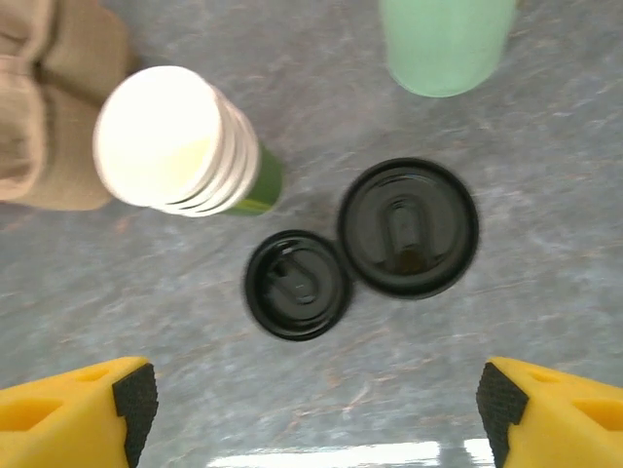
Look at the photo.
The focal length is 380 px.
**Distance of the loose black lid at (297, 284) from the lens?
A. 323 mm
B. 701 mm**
A. 323 mm

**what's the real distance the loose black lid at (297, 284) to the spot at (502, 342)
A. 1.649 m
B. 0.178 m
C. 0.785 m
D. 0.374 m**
B. 0.178 m

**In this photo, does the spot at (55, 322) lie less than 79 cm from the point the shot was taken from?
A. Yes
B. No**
A. Yes

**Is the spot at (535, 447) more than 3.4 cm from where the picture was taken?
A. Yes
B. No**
A. Yes

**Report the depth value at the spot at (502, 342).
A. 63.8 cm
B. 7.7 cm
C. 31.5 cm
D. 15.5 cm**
C. 31.5 cm

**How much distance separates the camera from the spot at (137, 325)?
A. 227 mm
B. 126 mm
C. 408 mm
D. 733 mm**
C. 408 mm

